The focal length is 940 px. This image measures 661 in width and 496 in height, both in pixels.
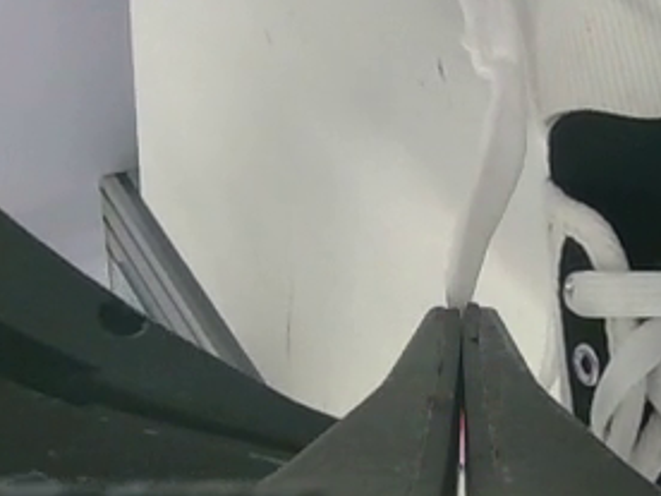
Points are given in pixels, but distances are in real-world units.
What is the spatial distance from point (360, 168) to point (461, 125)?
0.256ft

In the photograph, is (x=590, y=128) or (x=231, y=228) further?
(x=231, y=228)

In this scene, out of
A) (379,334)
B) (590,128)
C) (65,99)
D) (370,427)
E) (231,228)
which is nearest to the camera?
(370,427)

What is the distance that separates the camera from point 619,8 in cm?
17.6

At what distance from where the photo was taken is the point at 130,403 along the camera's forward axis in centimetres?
18.3

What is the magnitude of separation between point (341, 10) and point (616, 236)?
195mm

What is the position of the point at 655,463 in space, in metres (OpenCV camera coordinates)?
(0.063, 0.042, 0.175)

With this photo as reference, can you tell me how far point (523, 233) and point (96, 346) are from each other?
0.486 ft

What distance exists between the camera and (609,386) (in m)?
0.183

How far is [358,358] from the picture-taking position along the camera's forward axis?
0.428m

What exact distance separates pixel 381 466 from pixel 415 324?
0.289m

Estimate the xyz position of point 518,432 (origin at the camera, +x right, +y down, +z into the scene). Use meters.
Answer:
(0.019, 0.018, 0.091)

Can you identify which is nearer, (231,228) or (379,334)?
(379,334)

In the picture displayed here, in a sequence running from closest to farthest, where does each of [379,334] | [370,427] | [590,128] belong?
1. [370,427]
2. [590,128]
3. [379,334]

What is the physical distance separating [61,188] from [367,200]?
1.403 ft

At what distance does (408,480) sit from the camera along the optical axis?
80 millimetres

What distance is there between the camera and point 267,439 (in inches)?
7.27

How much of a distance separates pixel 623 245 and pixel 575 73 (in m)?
0.038

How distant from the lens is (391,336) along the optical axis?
392 millimetres

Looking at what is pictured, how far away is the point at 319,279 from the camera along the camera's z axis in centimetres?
44.0

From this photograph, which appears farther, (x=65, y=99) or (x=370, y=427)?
(x=65, y=99)

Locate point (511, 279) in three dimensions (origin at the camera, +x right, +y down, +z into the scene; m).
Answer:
(0.059, 0.010, 0.302)

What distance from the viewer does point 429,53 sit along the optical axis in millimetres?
309
